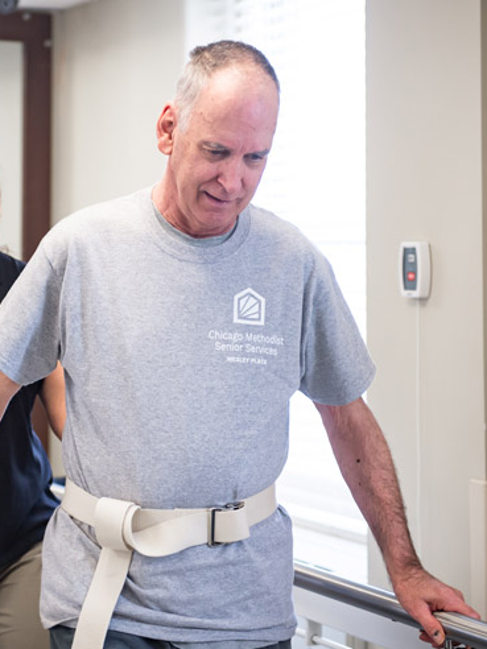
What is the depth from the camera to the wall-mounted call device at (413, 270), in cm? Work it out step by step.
Opposite edges: (414, 241), (414, 299)
Actual span across the line of sight ≈ 14.6 cm
Apparent span = 299 − 241 = 58 px
Focal length ≈ 1100 px
Distance = focal length × actual span / apparent span = 1100 × 14.6 / 58 = 276.9 cm
